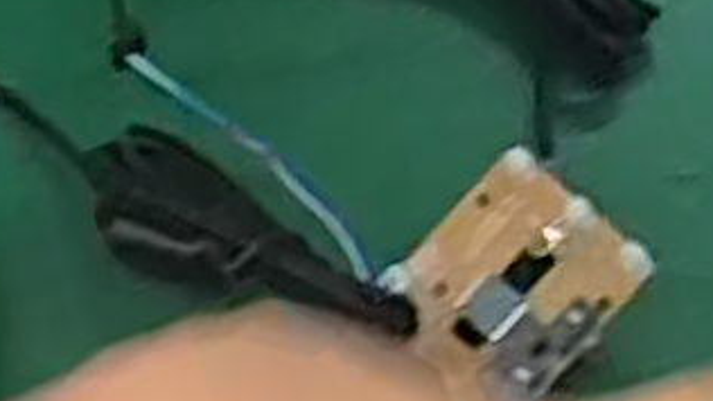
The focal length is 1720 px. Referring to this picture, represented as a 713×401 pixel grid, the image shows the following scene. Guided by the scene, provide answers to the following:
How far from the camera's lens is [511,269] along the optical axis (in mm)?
393

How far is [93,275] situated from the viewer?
421mm

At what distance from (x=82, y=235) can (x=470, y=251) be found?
9.7 cm

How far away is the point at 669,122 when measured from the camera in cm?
42.6

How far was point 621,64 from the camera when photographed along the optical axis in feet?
1.429

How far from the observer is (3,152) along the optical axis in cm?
43.7

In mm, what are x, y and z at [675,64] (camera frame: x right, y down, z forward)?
(81, -35, 435)

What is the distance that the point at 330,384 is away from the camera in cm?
27.6

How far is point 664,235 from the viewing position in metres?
0.410

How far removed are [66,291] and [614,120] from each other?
14.3cm

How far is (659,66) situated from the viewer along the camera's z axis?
0.435 m

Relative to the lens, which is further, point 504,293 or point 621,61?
point 621,61

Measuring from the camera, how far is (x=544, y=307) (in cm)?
38.5

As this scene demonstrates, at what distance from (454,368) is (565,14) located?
0.342 feet

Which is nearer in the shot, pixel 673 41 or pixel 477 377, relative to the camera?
pixel 477 377

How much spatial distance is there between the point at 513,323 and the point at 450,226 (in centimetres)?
2.9

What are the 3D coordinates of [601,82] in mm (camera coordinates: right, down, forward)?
(63, -30, 436)

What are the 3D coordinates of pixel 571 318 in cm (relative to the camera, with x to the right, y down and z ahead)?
(4.7, 2.6, 37.7)

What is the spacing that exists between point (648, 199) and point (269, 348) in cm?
16.4

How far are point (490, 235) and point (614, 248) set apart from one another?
3.0 cm

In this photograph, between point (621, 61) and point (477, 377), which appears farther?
point (621, 61)
